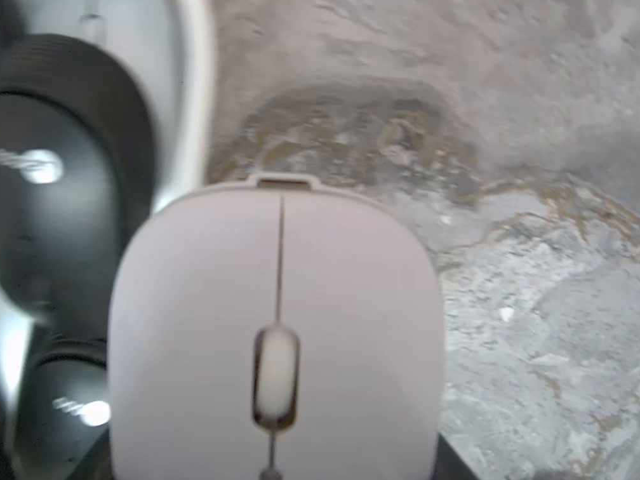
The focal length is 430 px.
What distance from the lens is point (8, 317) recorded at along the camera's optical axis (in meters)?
0.161

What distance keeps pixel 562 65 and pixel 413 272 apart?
0.150 meters

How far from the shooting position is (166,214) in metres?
0.064

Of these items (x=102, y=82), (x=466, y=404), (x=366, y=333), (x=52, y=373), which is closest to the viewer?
(x=366, y=333)

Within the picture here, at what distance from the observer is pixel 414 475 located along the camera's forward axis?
0.244ft

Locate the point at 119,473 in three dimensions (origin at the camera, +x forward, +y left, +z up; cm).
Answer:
(7.4, 3.5, -3.7)

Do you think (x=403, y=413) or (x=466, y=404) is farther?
(x=466, y=404)

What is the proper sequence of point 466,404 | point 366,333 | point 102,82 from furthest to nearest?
1. point 466,404
2. point 102,82
3. point 366,333

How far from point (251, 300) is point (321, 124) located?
0.401 ft

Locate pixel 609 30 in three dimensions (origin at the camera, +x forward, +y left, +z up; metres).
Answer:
(0.172, -0.110, 0.076)

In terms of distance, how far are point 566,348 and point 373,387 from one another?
0.540 ft

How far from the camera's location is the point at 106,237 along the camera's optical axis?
0.127m

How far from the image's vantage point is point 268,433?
69 millimetres

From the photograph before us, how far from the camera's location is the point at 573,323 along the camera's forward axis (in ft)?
0.653

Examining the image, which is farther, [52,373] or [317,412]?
[52,373]

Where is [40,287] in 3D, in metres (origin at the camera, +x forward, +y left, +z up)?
(0.134, 0.093, -0.015)

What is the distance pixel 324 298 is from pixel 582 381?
0.185m

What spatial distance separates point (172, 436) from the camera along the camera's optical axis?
6.9 centimetres

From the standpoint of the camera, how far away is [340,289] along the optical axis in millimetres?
66

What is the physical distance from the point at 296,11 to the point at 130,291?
137 millimetres

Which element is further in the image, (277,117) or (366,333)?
(277,117)

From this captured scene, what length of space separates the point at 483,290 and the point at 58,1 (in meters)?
0.203

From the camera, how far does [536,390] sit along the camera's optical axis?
0.674 feet
